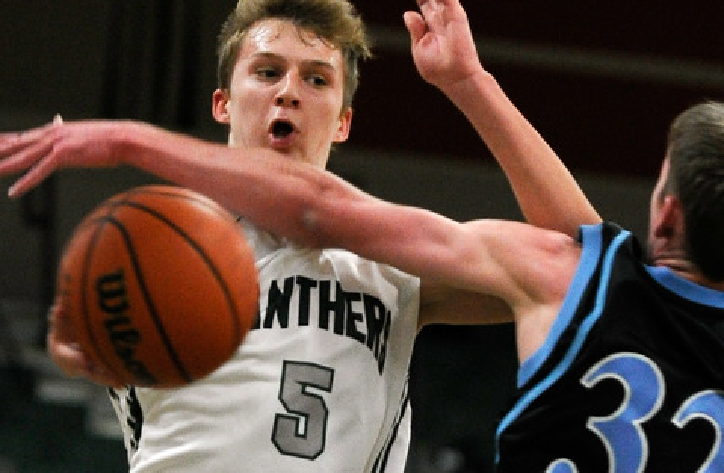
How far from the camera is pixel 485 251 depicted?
5397 mm

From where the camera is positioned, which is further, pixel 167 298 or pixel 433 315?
pixel 433 315

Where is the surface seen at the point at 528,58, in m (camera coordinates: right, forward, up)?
(1.34, 22.96, 1.44)

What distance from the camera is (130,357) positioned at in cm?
535

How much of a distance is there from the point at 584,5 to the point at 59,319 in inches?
686

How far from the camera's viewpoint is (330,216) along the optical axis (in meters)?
5.44

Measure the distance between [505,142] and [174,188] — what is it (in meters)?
0.70

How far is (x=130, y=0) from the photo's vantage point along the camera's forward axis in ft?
71.6

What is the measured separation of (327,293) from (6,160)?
3.23 ft

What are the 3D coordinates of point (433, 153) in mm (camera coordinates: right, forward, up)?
(571, 22888, 668)

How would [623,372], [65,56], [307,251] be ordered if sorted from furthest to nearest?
[65,56] > [307,251] > [623,372]

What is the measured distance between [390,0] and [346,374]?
1652 cm

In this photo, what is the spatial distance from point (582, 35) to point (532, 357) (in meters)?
17.9

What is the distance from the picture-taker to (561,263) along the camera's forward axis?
537cm

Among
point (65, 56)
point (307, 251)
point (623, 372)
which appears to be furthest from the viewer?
point (65, 56)

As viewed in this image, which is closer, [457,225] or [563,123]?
[457,225]

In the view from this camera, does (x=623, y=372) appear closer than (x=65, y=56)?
Yes

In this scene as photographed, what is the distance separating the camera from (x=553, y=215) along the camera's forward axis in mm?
5764

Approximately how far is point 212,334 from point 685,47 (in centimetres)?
1808

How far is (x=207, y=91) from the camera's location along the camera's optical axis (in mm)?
21552

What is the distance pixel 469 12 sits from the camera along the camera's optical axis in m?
22.8

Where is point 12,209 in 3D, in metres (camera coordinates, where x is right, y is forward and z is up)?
(-2.66, 21.73, 0.21)

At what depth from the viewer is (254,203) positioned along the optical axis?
549 cm
